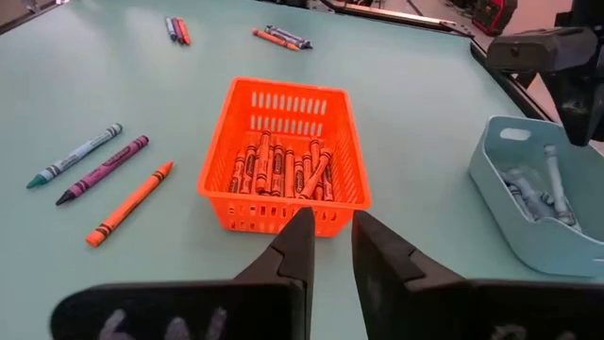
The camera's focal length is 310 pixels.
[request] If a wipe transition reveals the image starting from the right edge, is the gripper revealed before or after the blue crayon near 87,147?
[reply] Before
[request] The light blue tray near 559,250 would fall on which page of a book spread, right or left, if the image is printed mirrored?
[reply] Left
